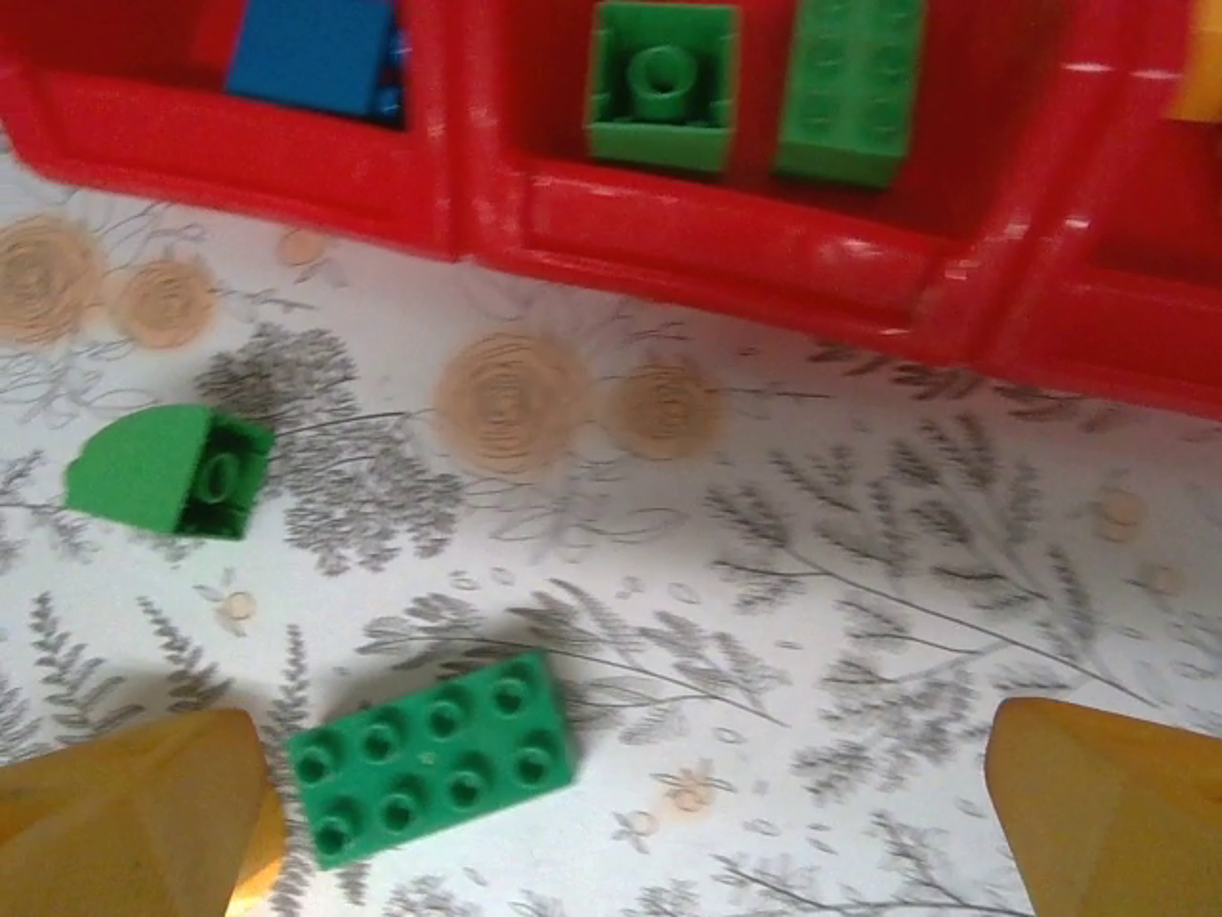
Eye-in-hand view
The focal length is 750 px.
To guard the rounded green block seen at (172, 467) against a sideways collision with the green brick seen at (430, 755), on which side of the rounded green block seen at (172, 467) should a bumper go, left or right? right
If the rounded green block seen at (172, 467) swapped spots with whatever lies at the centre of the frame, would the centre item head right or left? left
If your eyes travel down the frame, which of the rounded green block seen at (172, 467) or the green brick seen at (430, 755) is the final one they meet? the green brick
